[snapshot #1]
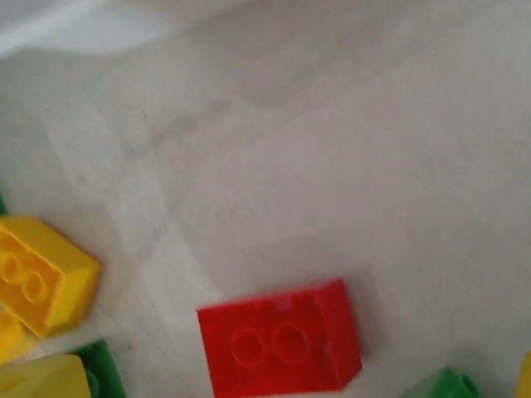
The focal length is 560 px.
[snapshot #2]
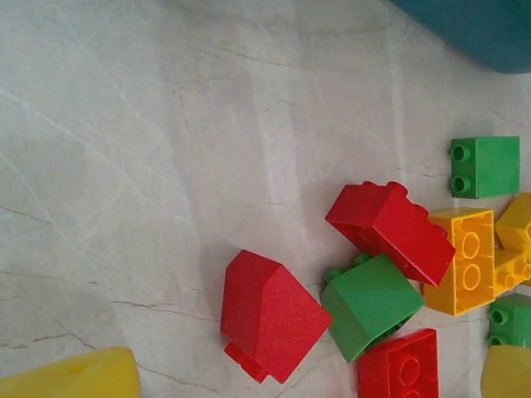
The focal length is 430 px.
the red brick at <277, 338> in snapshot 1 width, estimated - 32 millimeters
